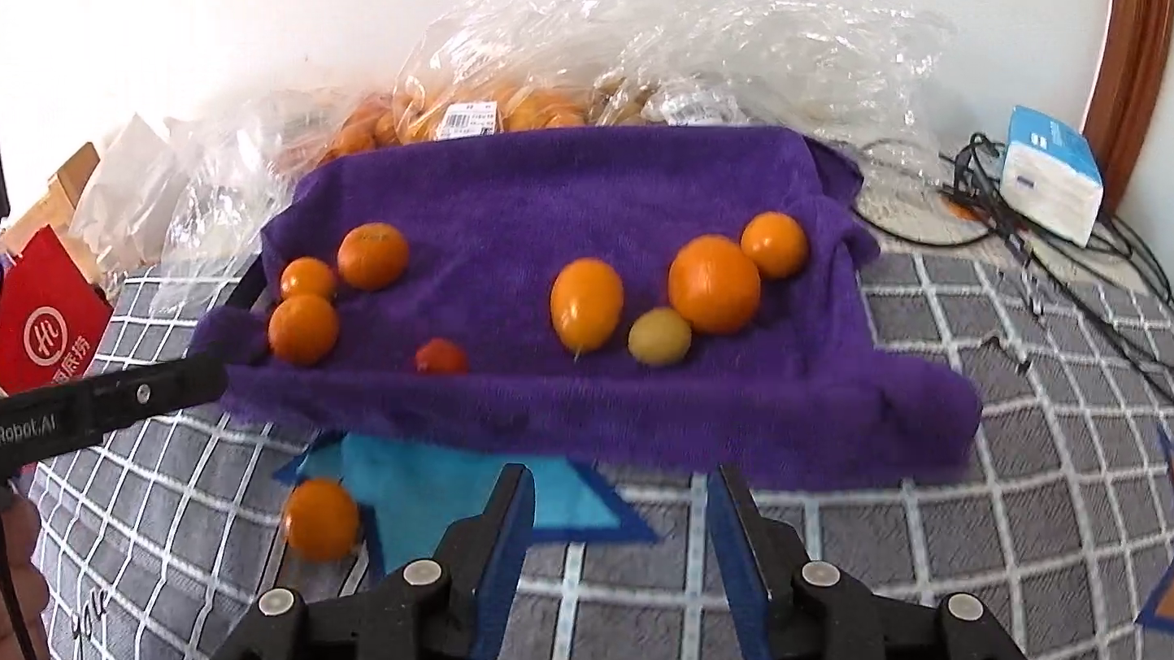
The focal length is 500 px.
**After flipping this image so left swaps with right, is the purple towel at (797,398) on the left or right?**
Left

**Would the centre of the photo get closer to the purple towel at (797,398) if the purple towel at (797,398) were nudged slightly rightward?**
No

